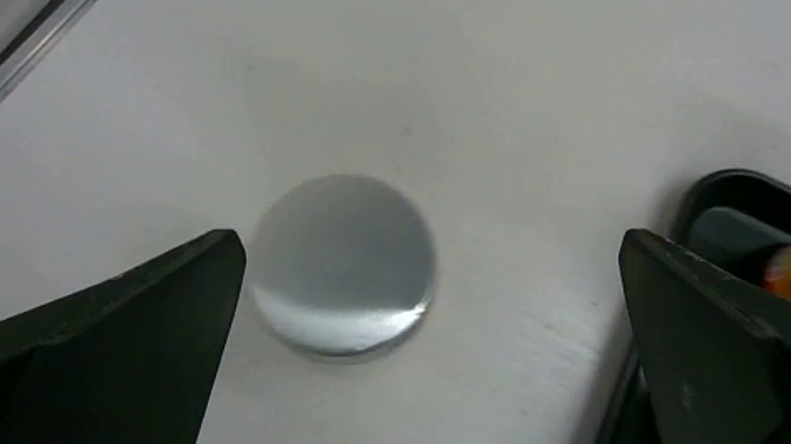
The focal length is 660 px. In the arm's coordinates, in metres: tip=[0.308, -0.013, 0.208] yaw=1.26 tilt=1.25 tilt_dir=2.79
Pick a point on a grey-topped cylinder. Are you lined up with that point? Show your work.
Grey-topped cylinder: at (342, 267)
Going straight down, the gripper lands at: (388, 344)
Error right in the image ≈ -0.026 m
Error up in the image ≈ 0.040 m
Image right, in the arm's axes = (cos(yaw), sin(yaw)) = (cos(1.26), sin(1.26)) = (0.306, 0.952)
Image up, in the arm's axes = (-sin(yaw), cos(yaw)) = (-0.952, 0.306)
Move = error right × image right + error up × image up = -0.026 × (0.306, 0.952) + 0.040 × (-0.952, 0.306) = (-0.046, -0.013) m
New position = tip + move = (0.308, -0.013) + (-0.046, -0.013) = (0.262, -0.026) m
Length of the move = √((-0.046)² + (-0.013)²) = 0.048 m
Lined up (within 0.02 m)? 0.048 ≥ 0.02, so no
